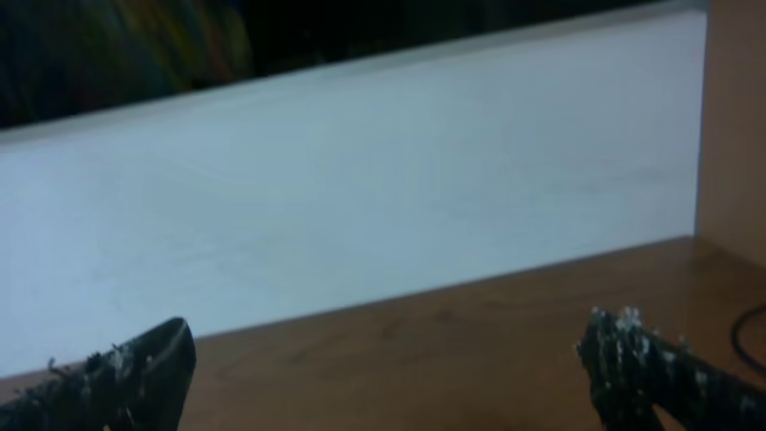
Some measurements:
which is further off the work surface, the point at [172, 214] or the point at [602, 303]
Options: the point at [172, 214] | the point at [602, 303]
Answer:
the point at [172, 214]
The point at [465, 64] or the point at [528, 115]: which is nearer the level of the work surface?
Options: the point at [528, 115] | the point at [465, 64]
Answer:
the point at [528, 115]
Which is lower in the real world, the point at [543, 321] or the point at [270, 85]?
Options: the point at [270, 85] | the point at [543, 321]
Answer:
the point at [543, 321]
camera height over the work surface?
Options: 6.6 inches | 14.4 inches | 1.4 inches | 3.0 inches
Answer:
14.4 inches
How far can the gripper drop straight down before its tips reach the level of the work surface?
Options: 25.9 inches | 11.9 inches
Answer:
11.9 inches
